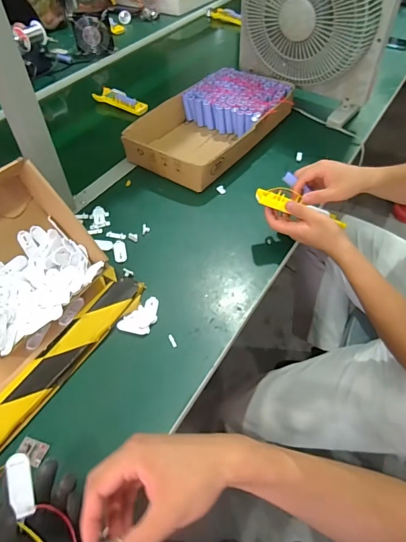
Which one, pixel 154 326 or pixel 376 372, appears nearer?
pixel 154 326

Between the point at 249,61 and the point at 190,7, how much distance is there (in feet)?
2.499

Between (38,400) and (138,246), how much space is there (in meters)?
0.296

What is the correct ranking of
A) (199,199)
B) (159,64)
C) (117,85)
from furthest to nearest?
(159,64) > (117,85) > (199,199)

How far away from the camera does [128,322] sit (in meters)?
0.581

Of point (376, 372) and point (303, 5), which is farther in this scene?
point (303, 5)

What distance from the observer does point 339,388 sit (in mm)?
694

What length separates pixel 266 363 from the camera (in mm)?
1308

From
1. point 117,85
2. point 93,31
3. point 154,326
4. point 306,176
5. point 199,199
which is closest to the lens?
point 154,326

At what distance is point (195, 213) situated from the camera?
2.439ft

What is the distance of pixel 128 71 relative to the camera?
4.560 feet

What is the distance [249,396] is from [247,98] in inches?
26.47

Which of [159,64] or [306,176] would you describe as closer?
[306,176]

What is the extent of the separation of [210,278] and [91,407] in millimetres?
270

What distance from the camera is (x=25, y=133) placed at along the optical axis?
1.914ft

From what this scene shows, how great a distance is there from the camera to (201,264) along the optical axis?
0.672 m

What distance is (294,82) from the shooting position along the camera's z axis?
3.103 ft

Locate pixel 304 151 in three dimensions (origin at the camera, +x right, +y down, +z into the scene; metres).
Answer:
(0.241, -0.287, 0.896)

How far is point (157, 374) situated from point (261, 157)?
55.2 cm

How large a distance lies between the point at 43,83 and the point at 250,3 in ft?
2.200

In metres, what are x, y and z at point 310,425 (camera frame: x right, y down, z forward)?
(0.191, 0.273, 0.702)

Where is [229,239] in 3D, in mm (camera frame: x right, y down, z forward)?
(49, -61, 704)

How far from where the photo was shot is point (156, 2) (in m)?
1.505
